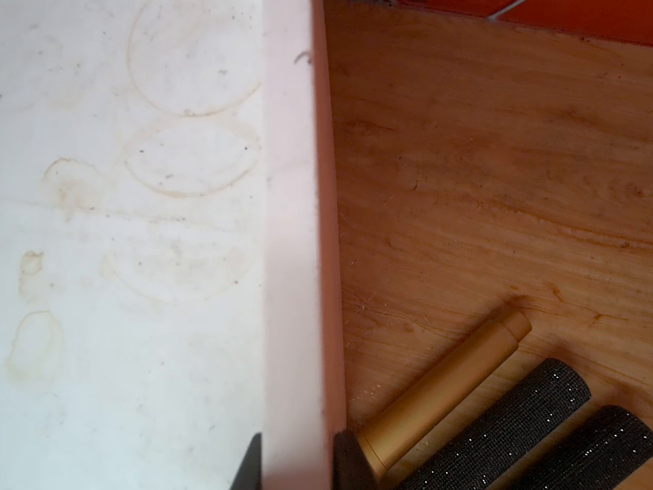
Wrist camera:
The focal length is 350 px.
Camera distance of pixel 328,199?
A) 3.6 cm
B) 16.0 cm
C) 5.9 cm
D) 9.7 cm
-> D
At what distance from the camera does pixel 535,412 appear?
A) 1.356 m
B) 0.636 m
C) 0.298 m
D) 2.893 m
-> C
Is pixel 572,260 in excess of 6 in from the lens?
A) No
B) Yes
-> B
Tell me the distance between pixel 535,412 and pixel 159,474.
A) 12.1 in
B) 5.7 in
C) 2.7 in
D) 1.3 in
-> A
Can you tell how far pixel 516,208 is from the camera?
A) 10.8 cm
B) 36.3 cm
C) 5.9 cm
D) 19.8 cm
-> B
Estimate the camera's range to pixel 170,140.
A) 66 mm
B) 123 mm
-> B
